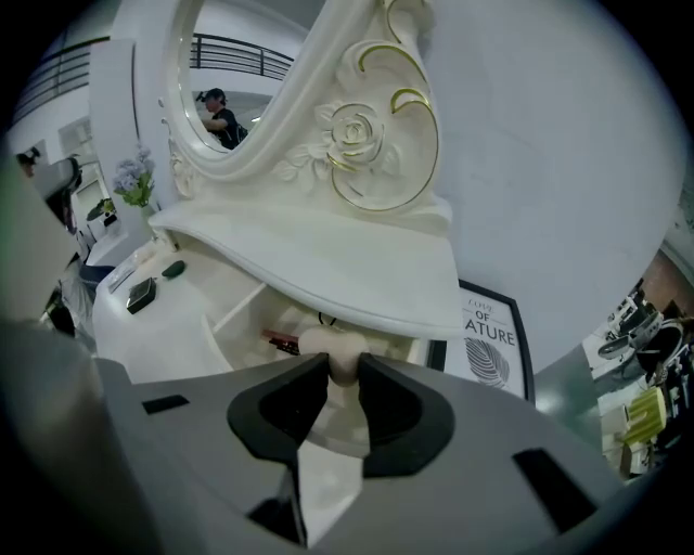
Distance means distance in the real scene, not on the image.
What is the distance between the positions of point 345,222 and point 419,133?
0.125m

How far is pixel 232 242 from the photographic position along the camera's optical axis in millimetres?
166

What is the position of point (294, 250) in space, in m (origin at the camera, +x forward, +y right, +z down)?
(0.154, -0.053, -0.022)

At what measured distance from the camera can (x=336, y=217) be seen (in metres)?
0.208

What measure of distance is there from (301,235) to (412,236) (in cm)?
12.5

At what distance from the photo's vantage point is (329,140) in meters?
0.152

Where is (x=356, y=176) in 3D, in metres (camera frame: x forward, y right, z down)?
(0.167, 0.008, -0.109)

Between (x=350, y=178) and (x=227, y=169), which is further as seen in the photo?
(x=227, y=169)

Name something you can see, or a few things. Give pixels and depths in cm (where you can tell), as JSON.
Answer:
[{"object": "overhanging shelf", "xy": [326, 261], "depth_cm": 14.3}, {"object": "open drawer", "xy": [235, 313]}]

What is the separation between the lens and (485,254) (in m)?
0.194

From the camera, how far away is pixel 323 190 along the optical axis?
19.7 cm

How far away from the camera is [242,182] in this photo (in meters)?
0.235

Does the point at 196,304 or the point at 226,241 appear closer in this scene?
the point at 226,241

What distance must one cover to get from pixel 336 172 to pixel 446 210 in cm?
13.2

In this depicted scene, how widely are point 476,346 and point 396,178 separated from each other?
223 millimetres

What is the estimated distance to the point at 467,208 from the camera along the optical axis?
172 millimetres

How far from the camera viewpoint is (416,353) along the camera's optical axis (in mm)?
105

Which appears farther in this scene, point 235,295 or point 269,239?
point 235,295
